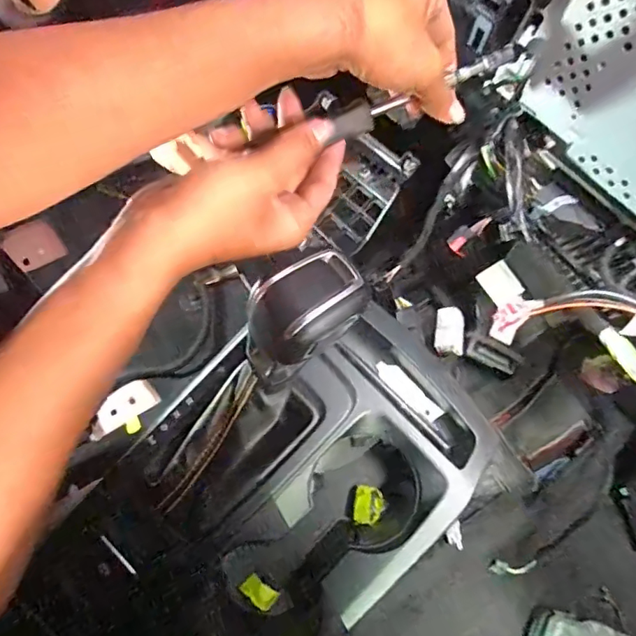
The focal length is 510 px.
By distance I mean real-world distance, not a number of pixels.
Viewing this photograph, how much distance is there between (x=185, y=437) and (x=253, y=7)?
0.926 feet

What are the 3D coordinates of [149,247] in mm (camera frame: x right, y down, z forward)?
(-95, -40, 285)

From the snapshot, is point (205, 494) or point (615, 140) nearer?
point (615, 140)

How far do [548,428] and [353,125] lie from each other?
414mm

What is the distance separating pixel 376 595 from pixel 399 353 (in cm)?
18.8

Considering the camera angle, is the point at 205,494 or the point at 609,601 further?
the point at 609,601

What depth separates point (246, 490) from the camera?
380 mm

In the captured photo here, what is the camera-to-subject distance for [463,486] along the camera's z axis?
39.4 cm

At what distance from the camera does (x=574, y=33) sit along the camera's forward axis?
1.041ft

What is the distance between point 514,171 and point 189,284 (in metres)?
0.57

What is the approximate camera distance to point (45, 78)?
0.22 meters

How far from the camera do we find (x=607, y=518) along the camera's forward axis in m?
0.72

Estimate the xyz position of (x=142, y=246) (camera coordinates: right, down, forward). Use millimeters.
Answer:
(-99, -40, 284)

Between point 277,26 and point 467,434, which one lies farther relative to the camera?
point 467,434

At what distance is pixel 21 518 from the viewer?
10.66 inches

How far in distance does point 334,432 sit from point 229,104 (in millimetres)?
241

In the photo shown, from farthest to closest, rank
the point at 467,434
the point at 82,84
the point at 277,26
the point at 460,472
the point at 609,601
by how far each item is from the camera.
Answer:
the point at 609,601
the point at 467,434
the point at 460,472
the point at 277,26
the point at 82,84

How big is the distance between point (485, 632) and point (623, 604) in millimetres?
220

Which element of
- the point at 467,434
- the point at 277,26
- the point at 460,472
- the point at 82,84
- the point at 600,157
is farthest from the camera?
the point at 467,434

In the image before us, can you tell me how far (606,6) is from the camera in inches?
11.63

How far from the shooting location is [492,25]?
1.224ft

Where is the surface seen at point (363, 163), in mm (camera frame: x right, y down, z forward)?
(57, -194, 645)

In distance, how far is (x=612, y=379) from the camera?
0.59 metres
